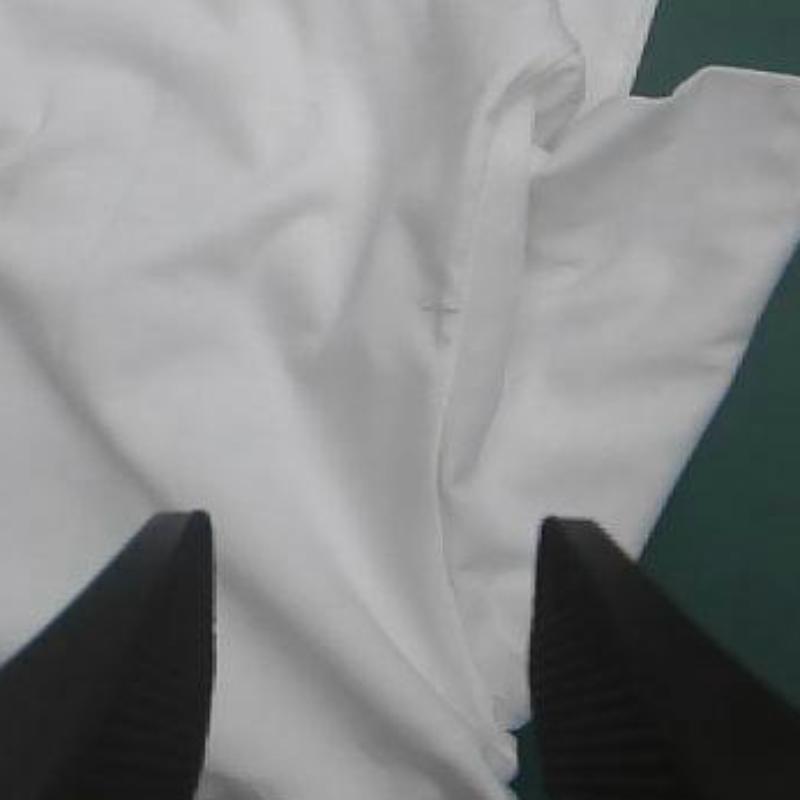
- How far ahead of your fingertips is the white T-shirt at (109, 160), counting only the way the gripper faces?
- About 22.0 centimeters.
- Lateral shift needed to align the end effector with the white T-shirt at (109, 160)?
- Left by 7.5 centimeters.
